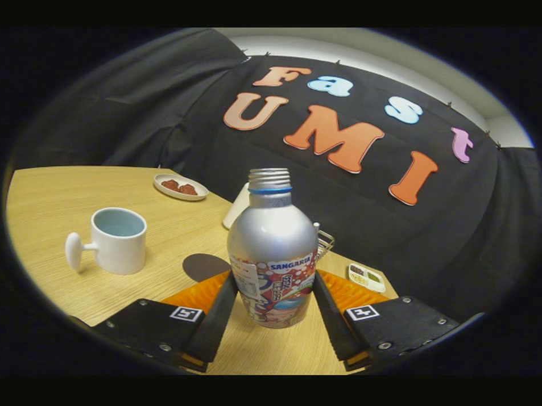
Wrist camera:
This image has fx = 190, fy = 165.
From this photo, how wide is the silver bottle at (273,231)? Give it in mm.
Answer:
57mm
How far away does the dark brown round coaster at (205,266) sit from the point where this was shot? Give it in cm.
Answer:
31.3cm
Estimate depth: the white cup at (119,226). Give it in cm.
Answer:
19.9cm
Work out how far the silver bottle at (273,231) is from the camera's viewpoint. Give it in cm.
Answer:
10.5cm
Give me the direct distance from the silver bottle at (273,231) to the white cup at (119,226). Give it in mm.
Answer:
236mm
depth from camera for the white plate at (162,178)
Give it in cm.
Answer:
58.7cm
